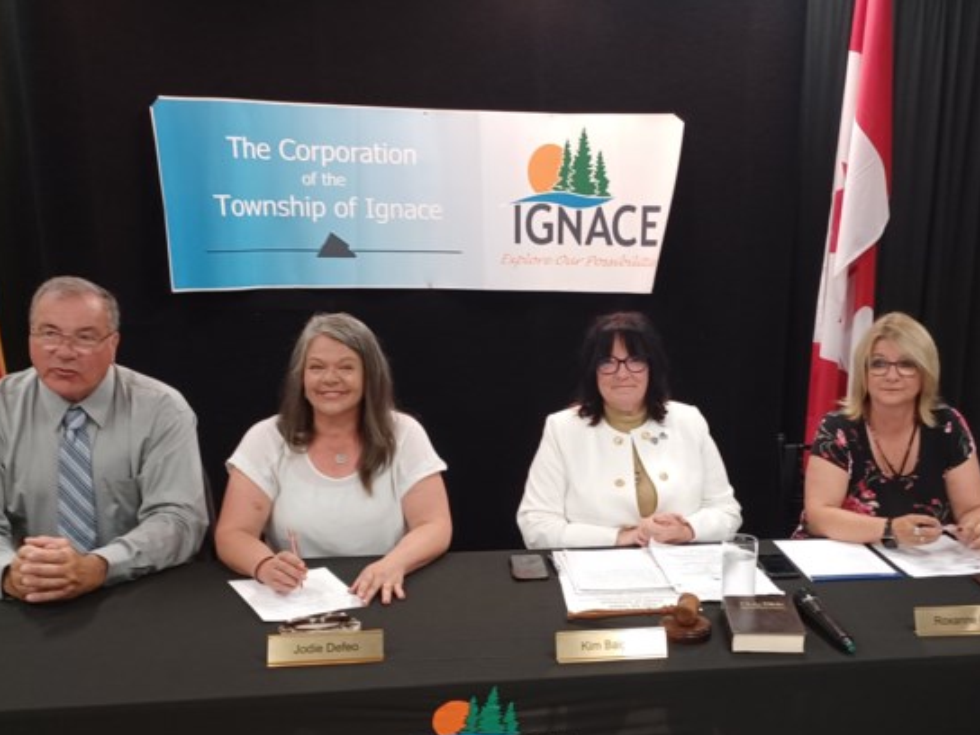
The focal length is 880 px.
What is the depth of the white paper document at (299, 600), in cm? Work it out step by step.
Endpoints: (229, 584), (362, 606)
True size ≈ 24.4 cm
Size in the image = √((362 - 229)² + (606 - 584)²) = 135 px
Depth = focal length × true size / size in the image = 880 × 24.4 / 135 = 159.1 cm
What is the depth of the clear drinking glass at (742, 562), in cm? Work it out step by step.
Endpoints: (740, 535), (740, 597)
True size ≈ 11.0 cm
Size in the image = 597 - 535 = 62 px
Depth = focal length × true size / size in the image = 880 × 11.0 / 62 = 156.1 cm
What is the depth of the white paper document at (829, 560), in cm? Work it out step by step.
Endpoints: (774, 543), (900, 575)
True size ≈ 26.8 cm
Size in the image = √((900 - 774)² + (575 - 543)²) = 130 px
Depth = focal length × true size / size in the image = 880 × 26.8 / 130 = 181.4 cm
